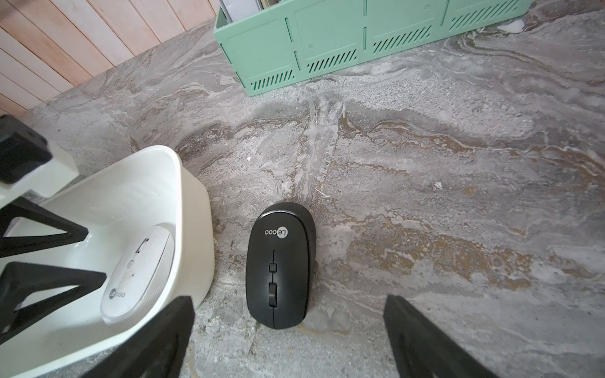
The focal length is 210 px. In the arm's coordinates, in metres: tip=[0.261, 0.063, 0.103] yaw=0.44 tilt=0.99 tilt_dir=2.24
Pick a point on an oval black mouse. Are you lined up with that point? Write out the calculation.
Oval black mouse: pixel (278, 261)
Going straight down, the gripper lands at: (329, 307)
Error right in the picture ≈ -0.034 m
Error up in the picture ≈ 0.031 m
Picture right, in the arm's axes = (cos(yaw), sin(yaw)) = (cos(0.44), sin(0.44)) = (0.905, 0.426)
Picture up, in the arm's axes = (-sin(yaw), cos(yaw)) = (-0.426, 0.905)
Move = error right * picture right + error up * picture up = -0.034 * (0.905, 0.426) + 0.031 * (-0.426, 0.905) = (-0.044, 0.014) m
New position = tip + move = (0.261, 0.063) + (-0.044, 0.014) = (0.217, 0.077) m
Distance to move = sqrt((-0.044)^2 + 0.014^2) = 0.046 m
Lined up (within 0.02 m)? 0.046 >= 0.02, so no
